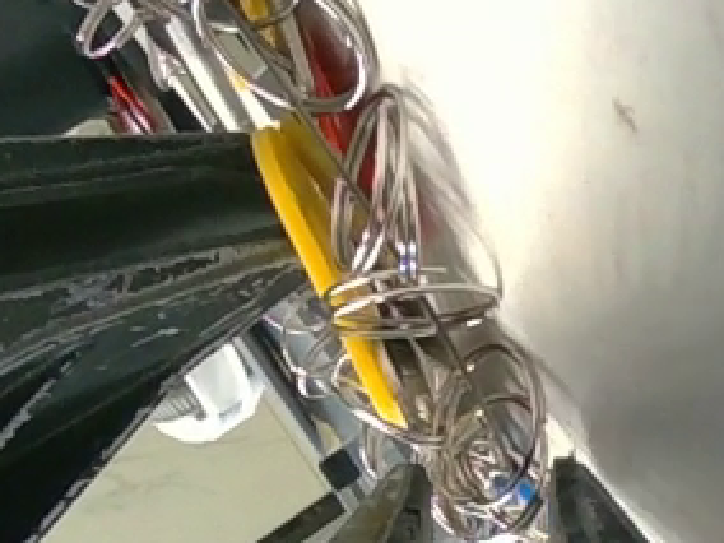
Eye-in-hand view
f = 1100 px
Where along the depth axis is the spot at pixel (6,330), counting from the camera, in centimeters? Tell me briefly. The spot at pixel (6,330) appears at a camera distance of 14.2 cm.
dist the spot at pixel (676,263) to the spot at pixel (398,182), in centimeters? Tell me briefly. Straight-line distance, the spot at pixel (676,263) to the spot at pixel (398,182): 5.9 cm.
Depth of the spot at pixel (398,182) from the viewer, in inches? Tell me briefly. In this image, the depth of the spot at pixel (398,182) is roughly 5.6 in.
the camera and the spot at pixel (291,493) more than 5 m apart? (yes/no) No
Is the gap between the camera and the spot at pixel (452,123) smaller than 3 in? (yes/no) No
